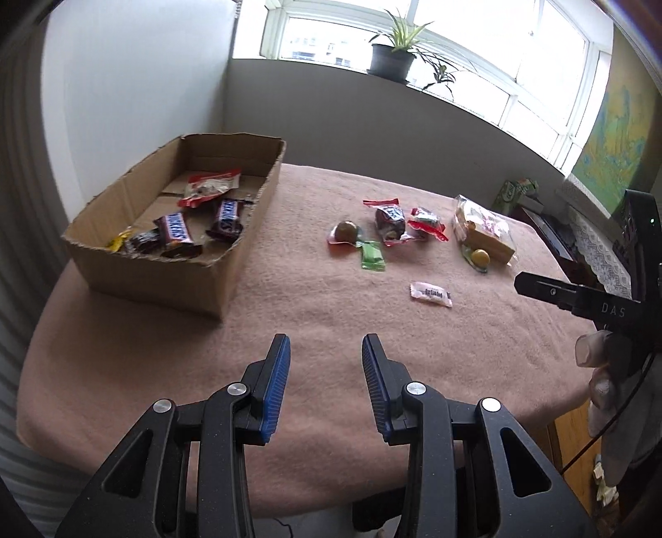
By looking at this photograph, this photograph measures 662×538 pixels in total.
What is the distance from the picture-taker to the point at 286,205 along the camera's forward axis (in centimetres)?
30.0

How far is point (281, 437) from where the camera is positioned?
129 mm

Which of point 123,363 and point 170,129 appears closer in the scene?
point 123,363

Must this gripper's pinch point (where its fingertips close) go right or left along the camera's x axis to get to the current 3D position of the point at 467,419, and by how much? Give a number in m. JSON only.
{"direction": "right", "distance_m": 0.042}

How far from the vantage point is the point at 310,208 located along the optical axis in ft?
0.999

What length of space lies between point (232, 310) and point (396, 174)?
0.801 m

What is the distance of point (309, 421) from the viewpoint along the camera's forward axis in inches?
5.52

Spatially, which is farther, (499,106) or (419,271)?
(499,106)

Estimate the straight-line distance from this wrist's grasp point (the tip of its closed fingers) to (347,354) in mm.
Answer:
56

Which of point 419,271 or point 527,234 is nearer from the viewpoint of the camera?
point 419,271

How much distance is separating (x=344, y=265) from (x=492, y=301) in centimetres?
18.4

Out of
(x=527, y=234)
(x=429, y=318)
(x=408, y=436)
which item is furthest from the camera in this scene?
(x=527, y=234)

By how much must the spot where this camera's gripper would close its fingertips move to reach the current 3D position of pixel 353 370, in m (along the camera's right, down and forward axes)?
(0.019, 0.033, 0.041)

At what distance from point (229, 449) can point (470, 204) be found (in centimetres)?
40.6

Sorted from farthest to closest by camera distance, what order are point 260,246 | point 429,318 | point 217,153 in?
point 217,153, point 260,246, point 429,318

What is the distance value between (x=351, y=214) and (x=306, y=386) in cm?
22.3

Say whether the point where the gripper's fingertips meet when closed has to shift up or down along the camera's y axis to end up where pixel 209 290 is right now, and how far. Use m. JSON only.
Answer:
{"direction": "up", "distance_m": 0.025}

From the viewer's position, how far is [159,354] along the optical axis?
0.146m

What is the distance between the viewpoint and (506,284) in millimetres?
289

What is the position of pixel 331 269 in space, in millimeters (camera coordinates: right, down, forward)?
(4, -6, 239)

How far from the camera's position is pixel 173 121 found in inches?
14.52

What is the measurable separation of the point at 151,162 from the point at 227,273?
219 millimetres

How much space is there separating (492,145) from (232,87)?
91.2 centimetres

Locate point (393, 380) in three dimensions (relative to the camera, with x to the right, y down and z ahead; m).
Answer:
(0.022, 0.035, 0.078)

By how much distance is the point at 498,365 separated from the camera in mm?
193

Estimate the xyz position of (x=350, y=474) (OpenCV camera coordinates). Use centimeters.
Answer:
(1.5, 12.2, 12.1)

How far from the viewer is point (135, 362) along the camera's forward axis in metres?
0.135
